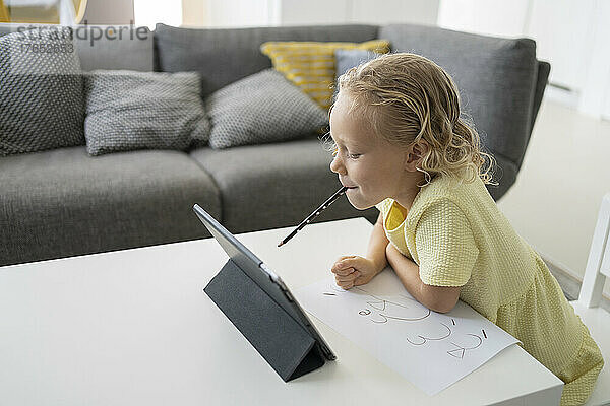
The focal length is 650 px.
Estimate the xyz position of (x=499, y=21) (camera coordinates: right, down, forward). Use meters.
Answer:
(1.26, -1.17, 4.17)

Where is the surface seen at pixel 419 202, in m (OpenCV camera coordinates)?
(0.18, 0.00, 1.03)

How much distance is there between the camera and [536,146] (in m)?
3.54

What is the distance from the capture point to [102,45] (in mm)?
2486

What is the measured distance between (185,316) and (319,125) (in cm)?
153

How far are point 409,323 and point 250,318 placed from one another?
25 cm

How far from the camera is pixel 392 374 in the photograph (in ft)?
2.91

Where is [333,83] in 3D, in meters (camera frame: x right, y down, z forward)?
(0.12, -0.48, 2.58)

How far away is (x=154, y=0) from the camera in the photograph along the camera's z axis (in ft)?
12.4

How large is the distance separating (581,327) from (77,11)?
318cm

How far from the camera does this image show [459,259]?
986 millimetres

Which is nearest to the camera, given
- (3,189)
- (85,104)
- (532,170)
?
(3,189)

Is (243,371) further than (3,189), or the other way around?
(3,189)

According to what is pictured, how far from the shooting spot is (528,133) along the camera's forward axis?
7.70 feet

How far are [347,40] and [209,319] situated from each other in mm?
2020

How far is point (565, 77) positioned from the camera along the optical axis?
3764 mm

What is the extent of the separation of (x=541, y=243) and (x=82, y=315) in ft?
6.79

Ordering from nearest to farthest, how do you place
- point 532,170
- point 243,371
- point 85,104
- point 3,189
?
point 243,371 → point 3,189 → point 85,104 → point 532,170

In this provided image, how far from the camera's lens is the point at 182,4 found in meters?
3.88

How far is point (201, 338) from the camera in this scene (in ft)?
3.16

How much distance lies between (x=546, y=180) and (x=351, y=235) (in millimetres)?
2132

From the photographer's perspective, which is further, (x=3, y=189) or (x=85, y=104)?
(x=85, y=104)

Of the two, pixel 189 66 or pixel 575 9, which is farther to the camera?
pixel 575 9
